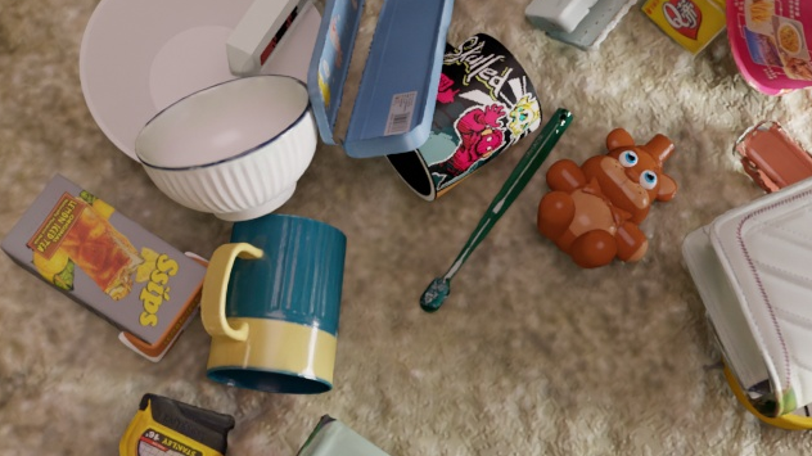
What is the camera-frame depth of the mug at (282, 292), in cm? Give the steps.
Edge pixels: (273, 214), (273, 392)
True span across the view ≈ 11.8 cm
Apparent span = 392 - 214 = 178 px
Focal length ≈ 1180 px
Distance from the camera = focal length · true span / apparent span = 1180 · 11.8 / 178 = 78.2 cm
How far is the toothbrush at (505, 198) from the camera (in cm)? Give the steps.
Edge pixels: (567, 109), (423, 311)
True span across the view ≈ 18.3 cm
Apparent span = √((567 - 423)² + (311 - 109)²) = 248 px
Distance from the camera = focal length · true span / apparent span = 1180 · 18.3 / 248 = 87.1 cm
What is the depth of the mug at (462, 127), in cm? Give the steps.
Edge pixels: (388, 158), (522, 66)
True span across the view ≈ 11.8 cm
Apparent span = √((522 - 388)² + (158 - 66)²) = 163 px
Distance from the camera = focal length · true span / apparent span = 1180 · 11.8 / 163 = 85.4 cm
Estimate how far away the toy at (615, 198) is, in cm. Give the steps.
Edge pixels: (542, 197), (674, 196)
True span across the view ≈ 9.7 cm
Apparent span = √((674 - 542)² + (197 - 196)²) = 132 px
Distance from the camera = focal length · true span / apparent span = 1180 · 9.7 / 132 = 86.7 cm
